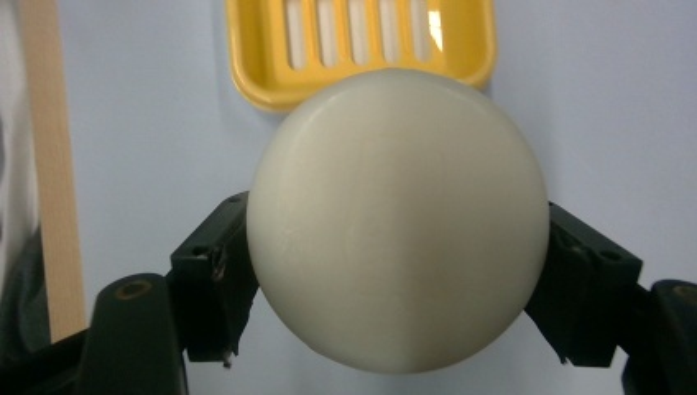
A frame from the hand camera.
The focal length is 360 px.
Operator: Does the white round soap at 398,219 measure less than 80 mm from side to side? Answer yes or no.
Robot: Yes.
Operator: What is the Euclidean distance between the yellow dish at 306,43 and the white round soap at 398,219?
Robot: Best guess: 165 mm.
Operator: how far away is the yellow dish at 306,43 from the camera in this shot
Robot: Depth: 195 mm.
